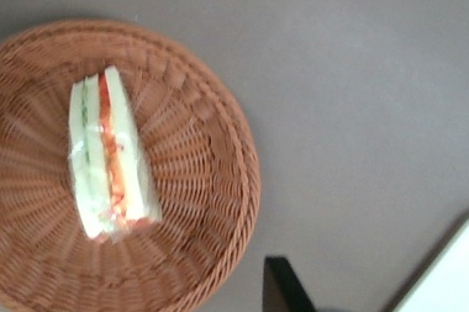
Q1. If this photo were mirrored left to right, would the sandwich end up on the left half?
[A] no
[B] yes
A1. A

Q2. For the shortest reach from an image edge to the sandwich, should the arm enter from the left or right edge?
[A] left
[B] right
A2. A

